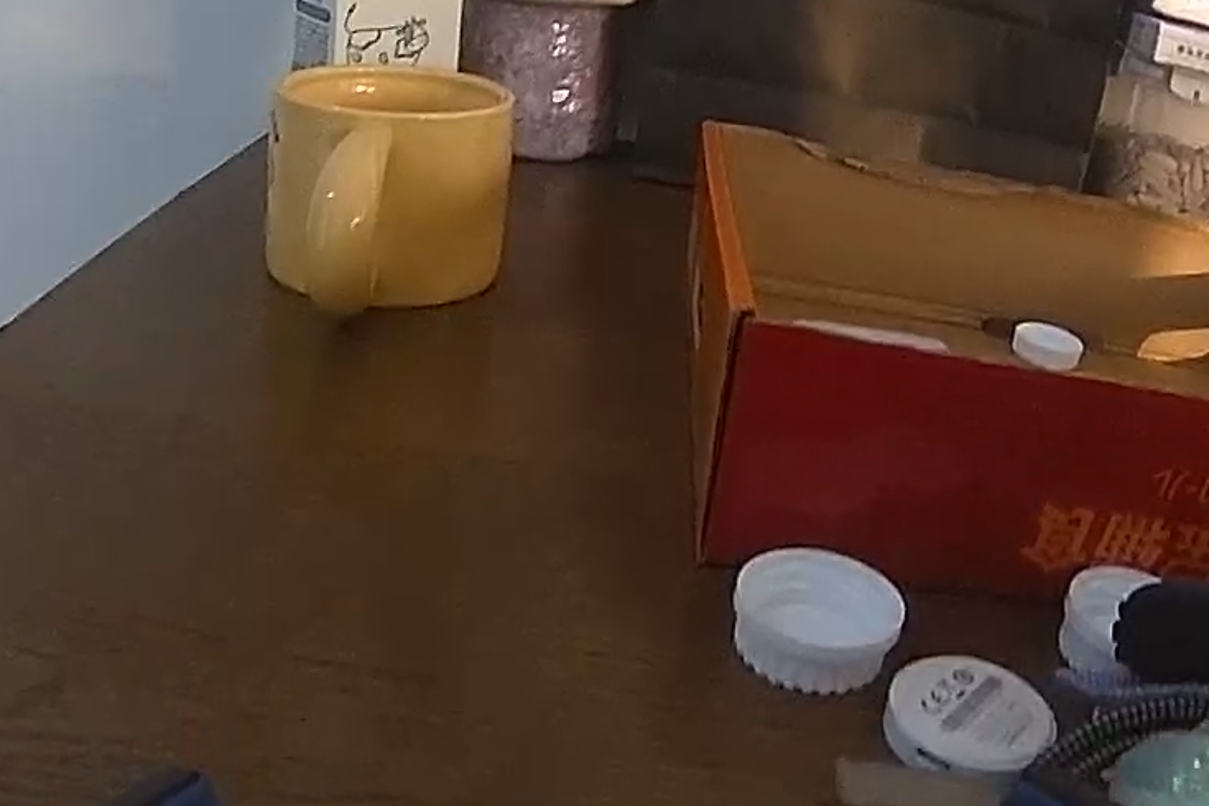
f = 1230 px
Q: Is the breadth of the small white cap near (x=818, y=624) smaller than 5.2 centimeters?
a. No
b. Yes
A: b
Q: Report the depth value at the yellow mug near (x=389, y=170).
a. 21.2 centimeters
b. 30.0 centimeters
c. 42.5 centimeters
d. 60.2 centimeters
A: c
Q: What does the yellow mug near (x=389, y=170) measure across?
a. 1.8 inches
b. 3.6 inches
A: b
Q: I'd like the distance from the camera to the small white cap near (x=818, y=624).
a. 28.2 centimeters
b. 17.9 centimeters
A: a
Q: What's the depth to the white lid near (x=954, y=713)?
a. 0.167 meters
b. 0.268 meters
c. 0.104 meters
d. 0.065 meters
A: b
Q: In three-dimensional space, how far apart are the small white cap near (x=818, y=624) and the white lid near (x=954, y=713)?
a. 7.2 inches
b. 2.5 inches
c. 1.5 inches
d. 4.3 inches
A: c
